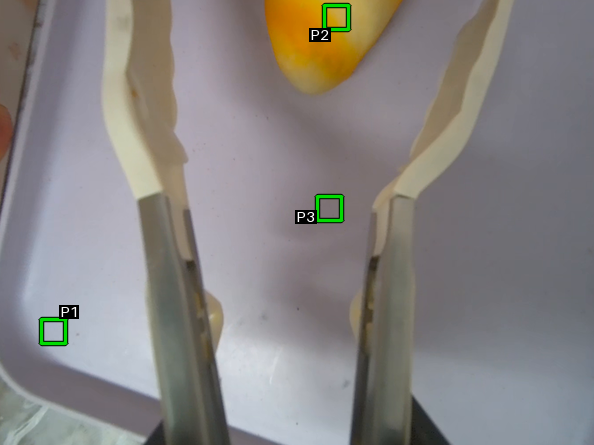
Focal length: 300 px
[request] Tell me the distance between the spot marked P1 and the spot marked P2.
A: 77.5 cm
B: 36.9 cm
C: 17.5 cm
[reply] C
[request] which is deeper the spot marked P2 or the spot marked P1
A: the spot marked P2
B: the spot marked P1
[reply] B
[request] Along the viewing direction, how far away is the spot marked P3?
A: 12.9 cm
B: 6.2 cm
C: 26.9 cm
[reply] A
